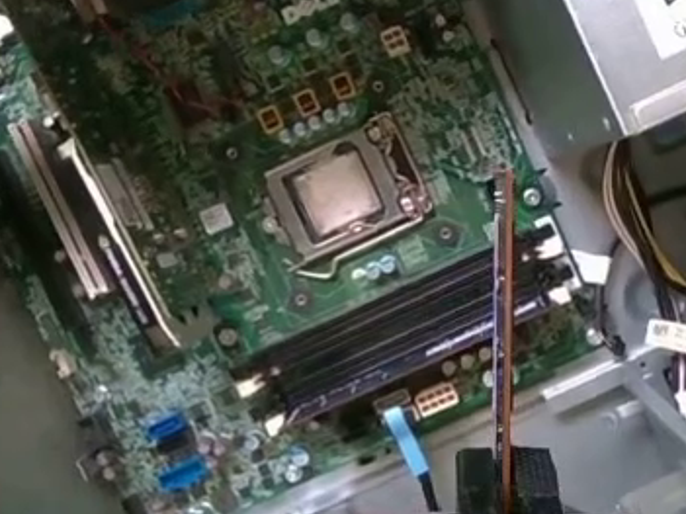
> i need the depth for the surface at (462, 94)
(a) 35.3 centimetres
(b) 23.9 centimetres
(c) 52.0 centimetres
a
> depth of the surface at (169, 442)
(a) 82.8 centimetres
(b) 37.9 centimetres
b
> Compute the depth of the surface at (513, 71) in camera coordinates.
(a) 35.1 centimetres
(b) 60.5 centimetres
a
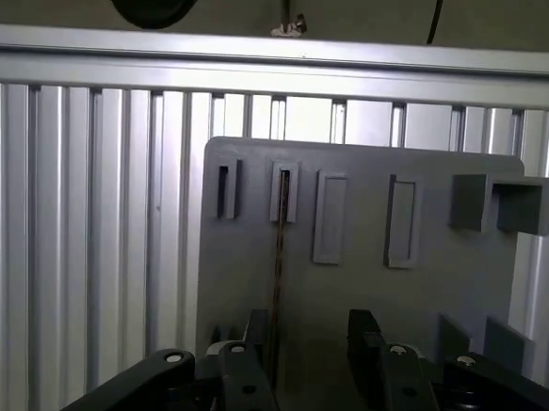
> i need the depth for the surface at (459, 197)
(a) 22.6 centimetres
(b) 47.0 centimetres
a
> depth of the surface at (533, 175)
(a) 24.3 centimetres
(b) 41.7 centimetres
a
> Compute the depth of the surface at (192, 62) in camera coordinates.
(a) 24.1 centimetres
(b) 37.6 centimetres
a
